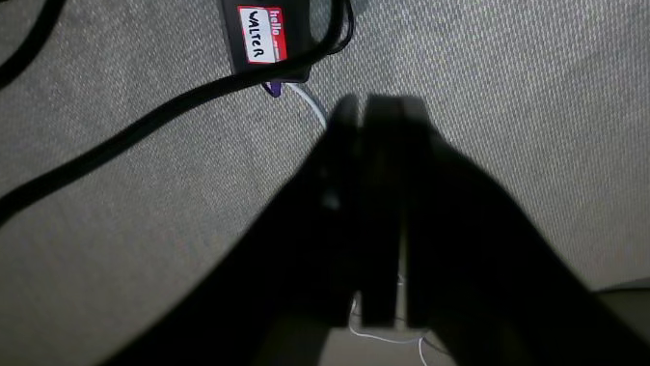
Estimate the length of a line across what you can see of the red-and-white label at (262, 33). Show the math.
Physical span ~ 6.5 cm
Edge pixels: (259, 6), (266, 63)
Apparent span = sqrt((266 - 259)**2 + (63 - 6)**2) = 57 px
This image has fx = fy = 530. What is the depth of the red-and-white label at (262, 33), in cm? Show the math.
Distance = focal length * physical span / apparent span = 530 * 6.5 / 57 = 60.4 cm
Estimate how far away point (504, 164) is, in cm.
85.2
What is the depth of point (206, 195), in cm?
90.1
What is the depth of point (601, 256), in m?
1.028
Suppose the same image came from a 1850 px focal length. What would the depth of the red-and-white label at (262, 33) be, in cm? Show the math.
Distance = focal length * physical span / apparent span = 1850 * 6.5 / 57 = 211.0 cm
